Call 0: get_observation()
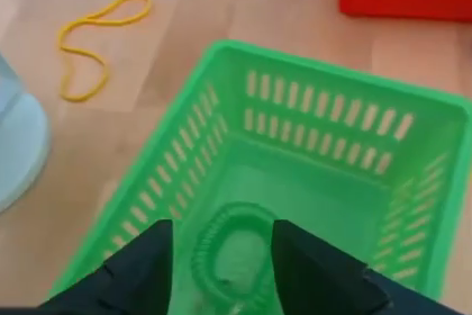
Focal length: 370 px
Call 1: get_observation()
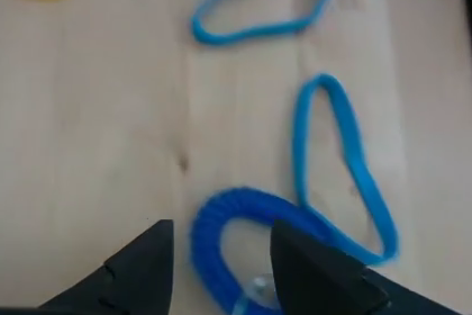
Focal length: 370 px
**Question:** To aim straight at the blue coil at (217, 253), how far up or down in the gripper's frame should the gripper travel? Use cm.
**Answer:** down: 1.3

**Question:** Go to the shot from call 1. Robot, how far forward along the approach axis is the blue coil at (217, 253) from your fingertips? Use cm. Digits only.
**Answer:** 1.1

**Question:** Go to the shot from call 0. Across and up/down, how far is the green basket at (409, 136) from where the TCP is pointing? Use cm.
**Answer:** right: 8.5, up: 1.7

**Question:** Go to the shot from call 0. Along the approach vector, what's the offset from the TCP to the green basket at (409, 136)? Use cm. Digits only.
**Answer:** 5.5

